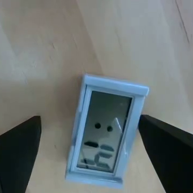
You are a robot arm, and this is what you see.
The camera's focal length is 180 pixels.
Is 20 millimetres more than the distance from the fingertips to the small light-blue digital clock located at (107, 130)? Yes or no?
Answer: Yes
